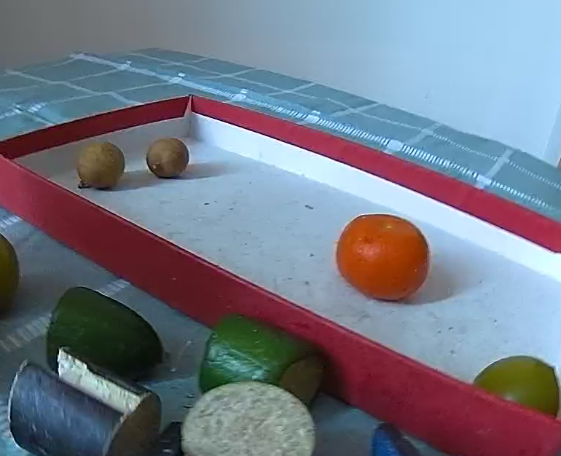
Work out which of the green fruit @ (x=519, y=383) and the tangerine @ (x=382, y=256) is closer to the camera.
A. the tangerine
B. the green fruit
B.
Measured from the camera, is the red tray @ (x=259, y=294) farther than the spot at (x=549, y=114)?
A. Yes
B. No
B.
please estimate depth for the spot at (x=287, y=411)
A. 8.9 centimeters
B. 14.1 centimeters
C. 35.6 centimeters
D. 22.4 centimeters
B.
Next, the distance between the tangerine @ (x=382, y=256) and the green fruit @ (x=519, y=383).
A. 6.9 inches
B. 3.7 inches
B.
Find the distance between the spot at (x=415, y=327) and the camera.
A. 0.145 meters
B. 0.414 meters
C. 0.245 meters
C.
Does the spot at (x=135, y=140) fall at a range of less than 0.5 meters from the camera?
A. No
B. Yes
B.
